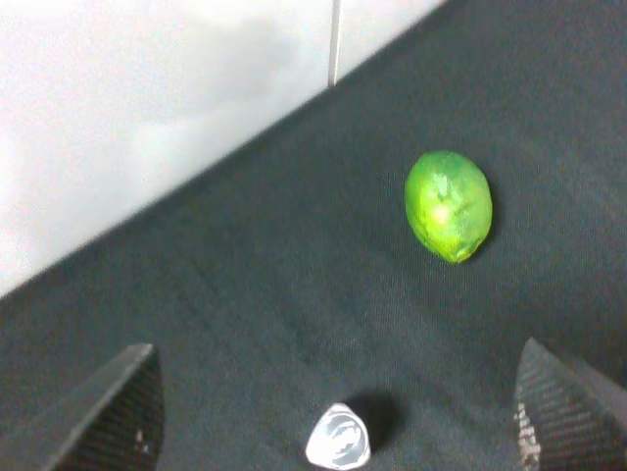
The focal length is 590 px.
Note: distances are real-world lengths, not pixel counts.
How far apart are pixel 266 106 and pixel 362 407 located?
0.258 metres

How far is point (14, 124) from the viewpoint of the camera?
359 mm

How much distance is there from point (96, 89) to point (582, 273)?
377 mm

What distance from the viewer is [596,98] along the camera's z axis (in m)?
0.513

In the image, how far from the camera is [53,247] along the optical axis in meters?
0.465

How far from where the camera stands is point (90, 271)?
456 mm

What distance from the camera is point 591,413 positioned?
9.4 cm

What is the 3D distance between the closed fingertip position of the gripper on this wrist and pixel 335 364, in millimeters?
323

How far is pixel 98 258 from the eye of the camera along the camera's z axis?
459 mm

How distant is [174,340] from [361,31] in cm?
29.8

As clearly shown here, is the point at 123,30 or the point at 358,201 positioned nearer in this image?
the point at 123,30

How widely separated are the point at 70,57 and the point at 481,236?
0.985 feet

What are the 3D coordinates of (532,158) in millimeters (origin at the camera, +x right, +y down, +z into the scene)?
(177, -67, 495)

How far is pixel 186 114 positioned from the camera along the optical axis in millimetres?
449

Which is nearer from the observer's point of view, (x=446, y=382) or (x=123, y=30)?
(x=123, y=30)

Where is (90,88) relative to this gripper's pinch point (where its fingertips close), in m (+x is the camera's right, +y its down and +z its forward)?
(-0.146, -0.124, 0.252)

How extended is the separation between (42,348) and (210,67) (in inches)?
9.38

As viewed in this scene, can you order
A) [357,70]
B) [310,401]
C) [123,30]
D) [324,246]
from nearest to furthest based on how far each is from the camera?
[123,30] → [310,401] → [324,246] → [357,70]

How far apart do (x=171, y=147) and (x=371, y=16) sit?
0.201 m

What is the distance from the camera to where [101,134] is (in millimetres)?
410

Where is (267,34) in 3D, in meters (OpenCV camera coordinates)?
(-0.038, -0.151, 0.442)

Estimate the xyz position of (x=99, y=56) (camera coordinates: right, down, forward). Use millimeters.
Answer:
(-132, -110, 362)

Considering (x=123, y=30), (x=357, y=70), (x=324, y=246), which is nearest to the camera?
(x=123, y=30)

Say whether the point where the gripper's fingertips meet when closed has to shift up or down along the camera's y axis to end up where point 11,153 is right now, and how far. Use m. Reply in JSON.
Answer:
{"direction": "up", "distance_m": 0.083}

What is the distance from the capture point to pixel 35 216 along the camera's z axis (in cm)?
42.7

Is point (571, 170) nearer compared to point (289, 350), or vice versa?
point (289, 350)

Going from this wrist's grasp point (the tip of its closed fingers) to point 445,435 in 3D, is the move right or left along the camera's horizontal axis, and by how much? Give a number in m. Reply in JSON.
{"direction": "right", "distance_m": 0.087}
